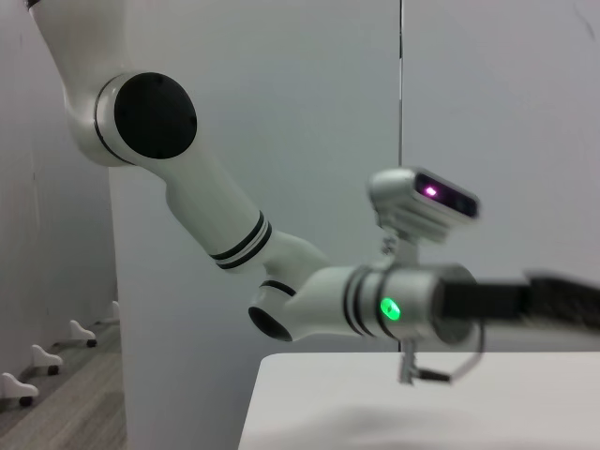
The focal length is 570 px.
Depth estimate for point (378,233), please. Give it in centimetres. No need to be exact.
Roughly 78 centimetres.

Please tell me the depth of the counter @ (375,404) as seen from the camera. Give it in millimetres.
Roughly 612 millimetres.

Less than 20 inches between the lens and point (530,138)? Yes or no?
No.

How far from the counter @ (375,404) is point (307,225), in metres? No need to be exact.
Roughly 0.26 metres.

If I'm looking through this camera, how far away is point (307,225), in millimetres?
Roughly 779 millimetres.

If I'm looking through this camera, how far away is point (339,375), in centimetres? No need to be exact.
Roughly 69 centimetres.

